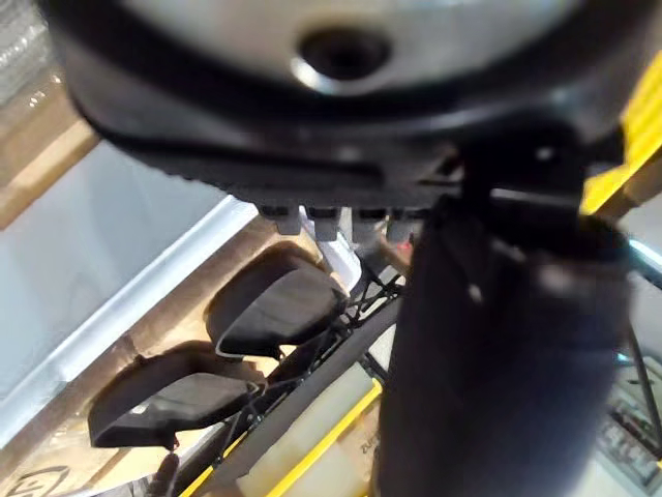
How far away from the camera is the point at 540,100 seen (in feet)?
0.138

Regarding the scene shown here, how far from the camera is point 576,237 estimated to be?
4.3 centimetres

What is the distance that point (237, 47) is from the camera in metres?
0.040

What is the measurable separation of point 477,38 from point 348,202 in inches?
1.74

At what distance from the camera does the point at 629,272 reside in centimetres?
4.0

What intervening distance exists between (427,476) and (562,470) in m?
0.021

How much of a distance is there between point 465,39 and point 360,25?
1.3 cm

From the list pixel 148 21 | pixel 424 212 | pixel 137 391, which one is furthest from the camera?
pixel 137 391

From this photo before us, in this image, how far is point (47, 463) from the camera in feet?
1.227

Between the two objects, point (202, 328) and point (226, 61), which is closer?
point (226, 61)

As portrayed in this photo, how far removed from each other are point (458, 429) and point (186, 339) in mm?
380

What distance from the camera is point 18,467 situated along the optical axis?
13.81 inches

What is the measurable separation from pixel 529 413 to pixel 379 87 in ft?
0.167

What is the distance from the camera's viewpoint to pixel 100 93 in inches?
1.72

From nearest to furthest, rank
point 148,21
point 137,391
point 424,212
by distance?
point 148,21, point 424,212, point 137,391

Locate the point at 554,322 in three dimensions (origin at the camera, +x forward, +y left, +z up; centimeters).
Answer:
(4.2, -2.8, -0.7)

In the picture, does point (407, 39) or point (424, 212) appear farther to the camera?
point (424, 212)

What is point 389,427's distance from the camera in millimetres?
64

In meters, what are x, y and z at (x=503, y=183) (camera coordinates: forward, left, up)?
(0.047, -0.024, 0.013)

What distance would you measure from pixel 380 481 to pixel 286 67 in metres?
0.082

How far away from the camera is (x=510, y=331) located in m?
0.044

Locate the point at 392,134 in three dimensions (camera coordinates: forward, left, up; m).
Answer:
(0.046, -0.007, 0.020)
